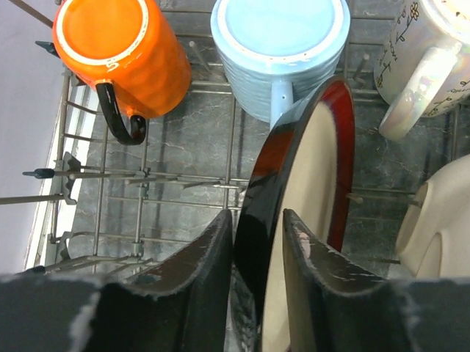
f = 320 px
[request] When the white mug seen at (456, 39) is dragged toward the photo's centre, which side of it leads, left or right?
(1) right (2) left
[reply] 2
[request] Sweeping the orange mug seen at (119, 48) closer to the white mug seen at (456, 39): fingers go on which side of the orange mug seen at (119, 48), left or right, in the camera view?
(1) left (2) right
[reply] 1
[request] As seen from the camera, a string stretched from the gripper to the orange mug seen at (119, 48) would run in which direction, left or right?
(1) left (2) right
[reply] 1
